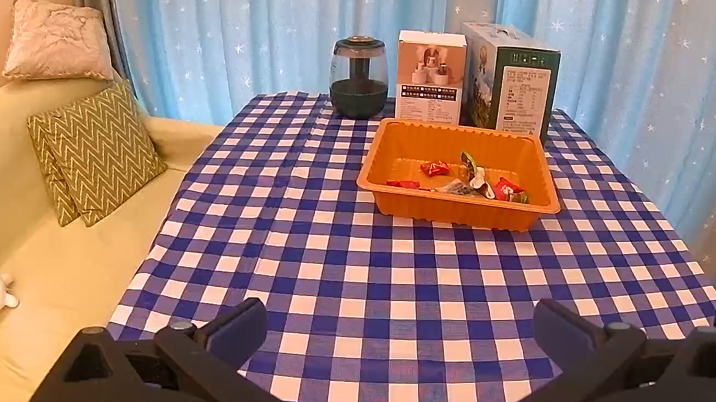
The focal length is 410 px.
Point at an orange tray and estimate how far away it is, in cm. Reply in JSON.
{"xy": [400, 146], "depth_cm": 69.9}
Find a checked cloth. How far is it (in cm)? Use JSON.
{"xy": [391, 314], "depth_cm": 43.6}
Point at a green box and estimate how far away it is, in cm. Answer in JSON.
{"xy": [510, 67], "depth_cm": 68.0}
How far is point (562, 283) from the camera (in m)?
0.483
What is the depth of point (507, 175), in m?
0.685
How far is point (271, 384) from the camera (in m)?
0.351
